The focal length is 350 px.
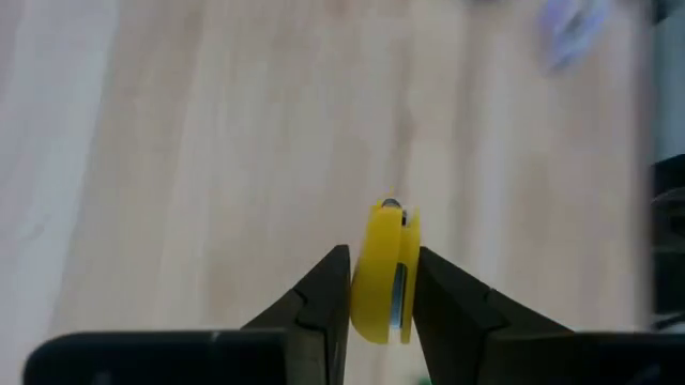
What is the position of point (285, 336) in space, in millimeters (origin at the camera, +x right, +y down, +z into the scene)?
(-6, 15, 36)

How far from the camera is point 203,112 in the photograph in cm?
21.2

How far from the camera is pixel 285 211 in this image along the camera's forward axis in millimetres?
218

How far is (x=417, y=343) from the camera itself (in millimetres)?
231

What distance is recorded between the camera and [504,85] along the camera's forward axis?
0.877ft

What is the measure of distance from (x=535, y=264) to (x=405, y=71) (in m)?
0.174

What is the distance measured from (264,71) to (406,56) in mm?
101

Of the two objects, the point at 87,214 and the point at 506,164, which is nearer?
the point at 87,214

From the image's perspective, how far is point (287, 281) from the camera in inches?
8.46

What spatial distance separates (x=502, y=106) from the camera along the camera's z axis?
0.265 m

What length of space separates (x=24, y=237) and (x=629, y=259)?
1.370ft

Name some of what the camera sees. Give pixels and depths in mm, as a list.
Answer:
- small yellow stapler (386,272): 91 mm

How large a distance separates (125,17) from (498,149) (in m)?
0.263

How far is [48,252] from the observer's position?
0.186 metres

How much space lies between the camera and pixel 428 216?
24.2 cm

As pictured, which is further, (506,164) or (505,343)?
(506,164)

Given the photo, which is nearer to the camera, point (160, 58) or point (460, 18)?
point (160, 58)

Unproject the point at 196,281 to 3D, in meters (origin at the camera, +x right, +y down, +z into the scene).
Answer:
(-0.087, 0.050, 0.202)
